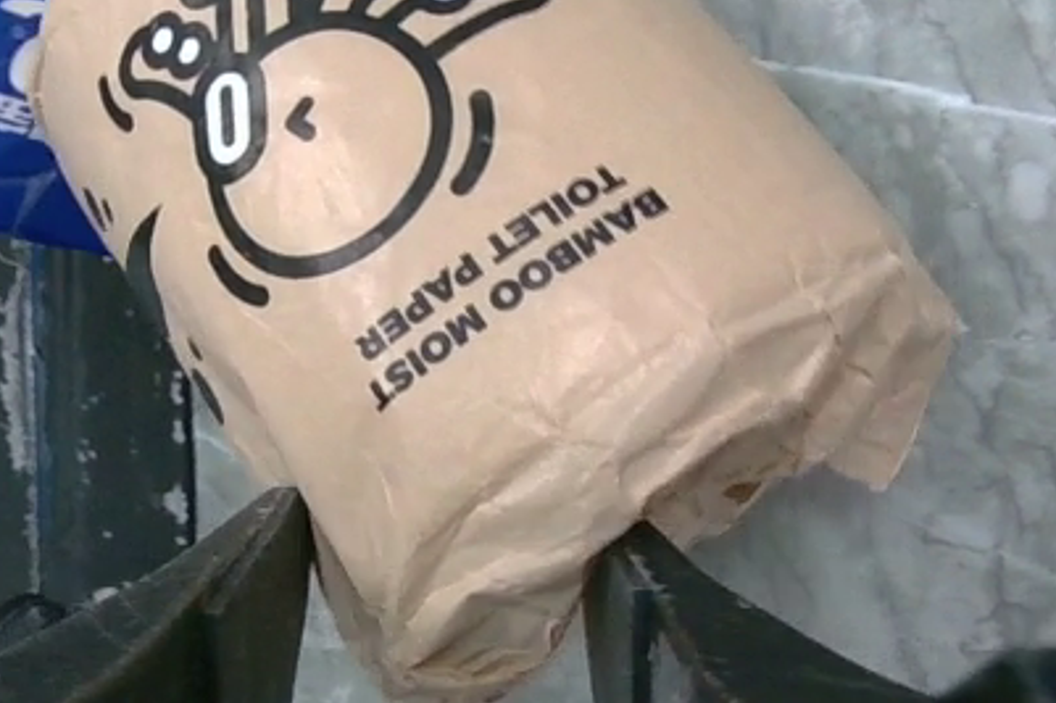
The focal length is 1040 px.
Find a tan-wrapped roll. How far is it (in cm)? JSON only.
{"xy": [509, 267], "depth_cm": 12.4}
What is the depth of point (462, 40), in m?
0.133
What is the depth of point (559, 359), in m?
0.120
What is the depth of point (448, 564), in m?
0.125
